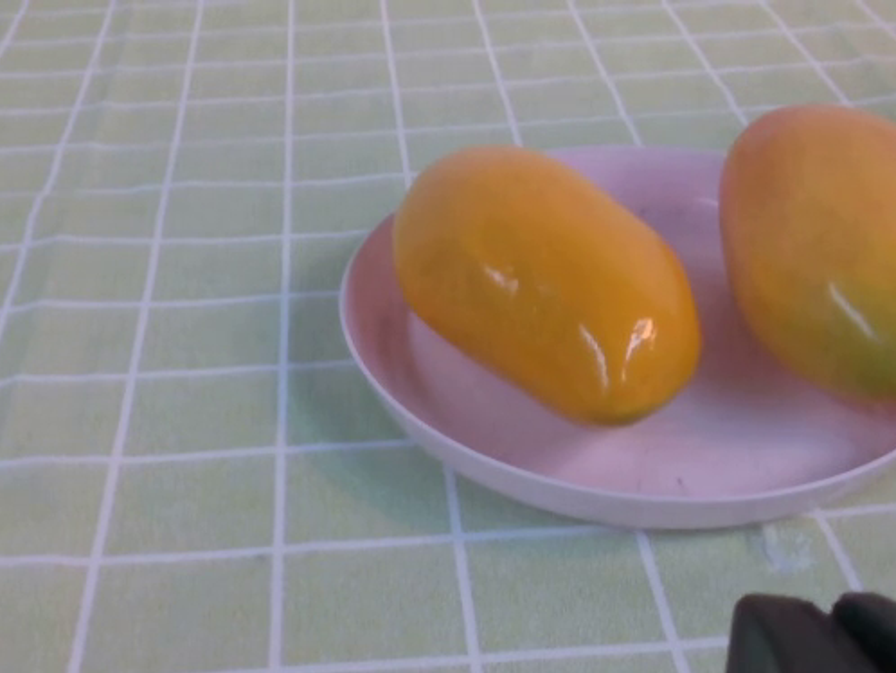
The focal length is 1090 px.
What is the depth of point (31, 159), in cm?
46.4
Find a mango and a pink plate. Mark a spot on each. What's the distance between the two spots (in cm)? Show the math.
Mango: pixel (524, 265), depth ~ 30.2 cm
Pink plate: pixel (752, 445), depth ~ 31.4 cm
Difference across the image ~ 8.3 cm
Depth difference = 31.4 - 30.2 = 1.2 cm
Total distance = sqrt(difference across the image**2 + depth difference**2) = sqrt(8.3**2 + 1.2**2) = 8.4 cm
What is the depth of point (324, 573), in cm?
28.6
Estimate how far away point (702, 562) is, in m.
0.285
